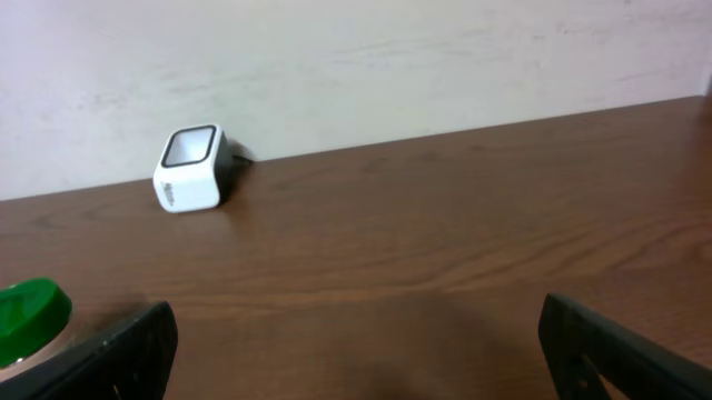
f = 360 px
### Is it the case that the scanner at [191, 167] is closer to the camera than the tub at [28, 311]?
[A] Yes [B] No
B

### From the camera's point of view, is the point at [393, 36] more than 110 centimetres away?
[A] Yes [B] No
B

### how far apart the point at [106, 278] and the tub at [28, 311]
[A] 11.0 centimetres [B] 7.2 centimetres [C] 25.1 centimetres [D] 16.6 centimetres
D

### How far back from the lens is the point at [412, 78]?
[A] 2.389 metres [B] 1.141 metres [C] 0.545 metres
C

